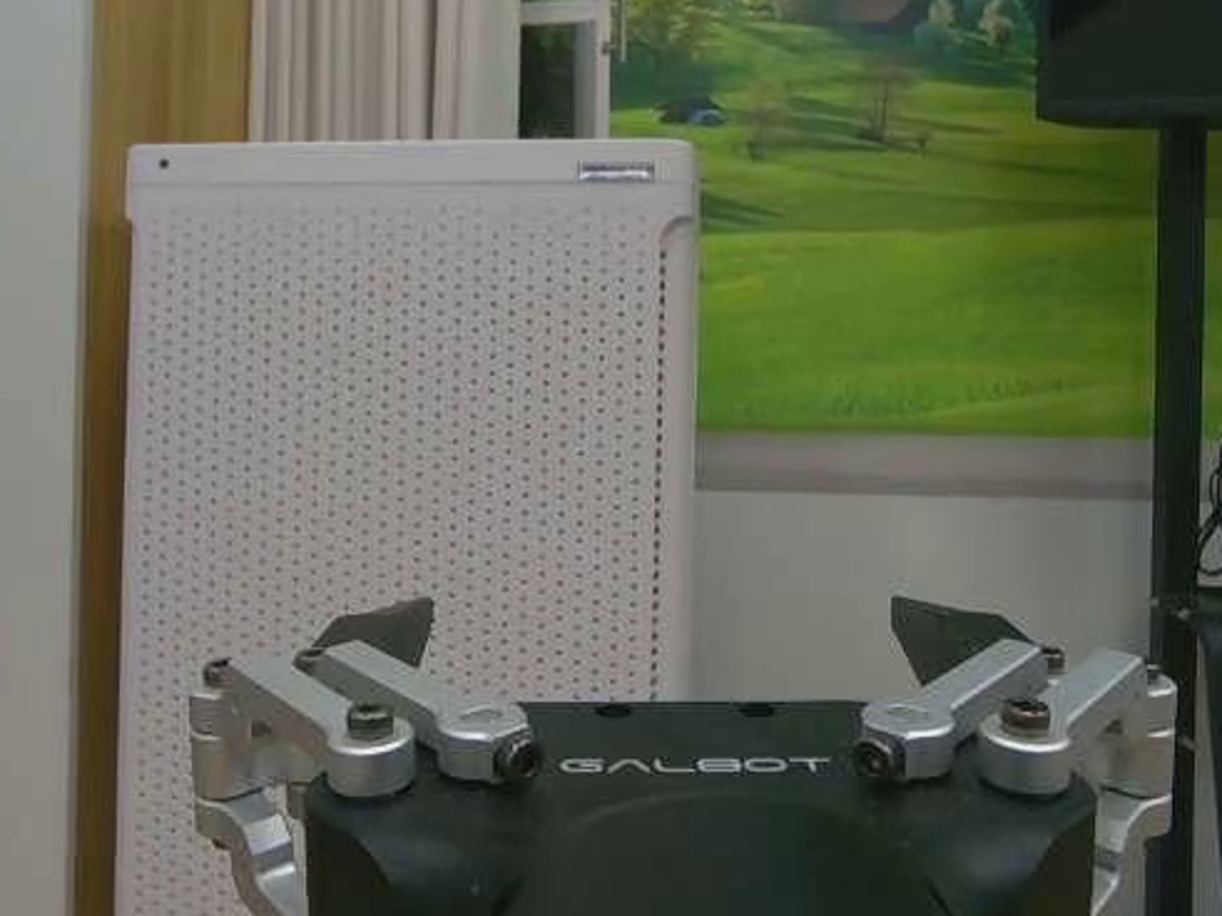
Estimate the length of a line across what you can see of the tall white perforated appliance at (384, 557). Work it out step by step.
True size ≈ 55.0 cm
Edge pixels: (125, 552), (688, 563)
Apparent size = √((688 − 125)² + (563 − 552)²) = 563 px
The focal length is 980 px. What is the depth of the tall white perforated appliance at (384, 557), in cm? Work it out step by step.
Depth = focal length × true size / apparent size = 980 × 55.0 / 563 = 95.7 cm
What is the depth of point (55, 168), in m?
1.015
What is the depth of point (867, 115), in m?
1.387
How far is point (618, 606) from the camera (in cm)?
89.7
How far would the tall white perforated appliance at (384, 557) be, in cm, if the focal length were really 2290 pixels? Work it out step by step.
Depth = focal length × true size / apparent size = 2290 × 55.0 / 563 = 223.7 cm
